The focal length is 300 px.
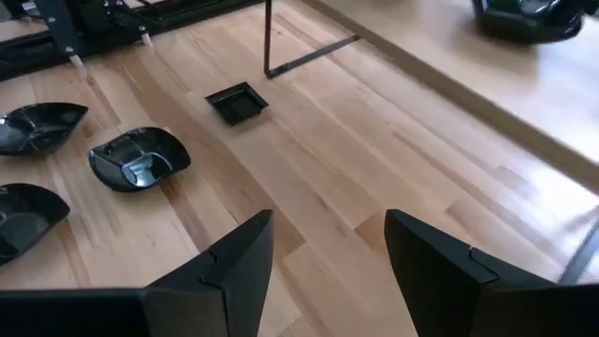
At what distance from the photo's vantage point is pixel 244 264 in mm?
70

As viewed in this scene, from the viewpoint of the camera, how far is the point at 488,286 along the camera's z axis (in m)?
0.056

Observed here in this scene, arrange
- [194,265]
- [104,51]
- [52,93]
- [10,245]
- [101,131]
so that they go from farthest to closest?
[104,51] → [52,93] → [101,131] → [10,245] → [194,265]

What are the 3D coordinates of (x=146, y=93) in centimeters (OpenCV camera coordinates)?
(-22.3, -10.6, 42.4)

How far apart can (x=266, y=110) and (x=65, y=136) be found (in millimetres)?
241

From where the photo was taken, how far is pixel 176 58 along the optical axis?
18.77 inches

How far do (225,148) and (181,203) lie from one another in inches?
3.35

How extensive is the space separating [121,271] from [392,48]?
30.8 cm

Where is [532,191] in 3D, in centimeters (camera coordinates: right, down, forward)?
(25.8, 2.6, 33.9)

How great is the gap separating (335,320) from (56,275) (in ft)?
0.820

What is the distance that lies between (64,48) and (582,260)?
69.8cm

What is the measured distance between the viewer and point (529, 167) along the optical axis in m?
0.362

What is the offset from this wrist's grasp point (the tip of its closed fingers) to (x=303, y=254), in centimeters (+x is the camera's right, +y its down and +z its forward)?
(-1.1, 6.3, 17.8)

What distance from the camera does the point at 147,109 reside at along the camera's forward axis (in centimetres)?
40.3

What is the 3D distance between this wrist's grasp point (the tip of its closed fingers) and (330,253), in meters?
0.190

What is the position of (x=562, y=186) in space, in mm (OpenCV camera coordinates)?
(298, 21, 345)

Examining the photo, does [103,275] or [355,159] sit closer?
[103,275]

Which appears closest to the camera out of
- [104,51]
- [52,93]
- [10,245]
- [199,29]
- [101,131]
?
[10,245]

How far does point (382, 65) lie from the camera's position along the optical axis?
48.3 centimetres

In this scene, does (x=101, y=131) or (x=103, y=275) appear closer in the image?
(x=103, y=275)

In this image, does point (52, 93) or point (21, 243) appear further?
point (52, 93)

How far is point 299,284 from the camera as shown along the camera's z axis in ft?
0.884

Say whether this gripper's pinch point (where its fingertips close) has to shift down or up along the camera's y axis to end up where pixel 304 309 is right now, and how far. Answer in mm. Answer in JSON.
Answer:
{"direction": "down", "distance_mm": 101}

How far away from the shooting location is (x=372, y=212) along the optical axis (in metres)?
0.317

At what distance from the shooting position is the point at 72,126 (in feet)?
1.175

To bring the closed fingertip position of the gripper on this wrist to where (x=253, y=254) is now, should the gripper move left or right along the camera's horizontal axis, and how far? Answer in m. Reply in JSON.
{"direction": "left", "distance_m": 0.023}

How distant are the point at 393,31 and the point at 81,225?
1.141 feet
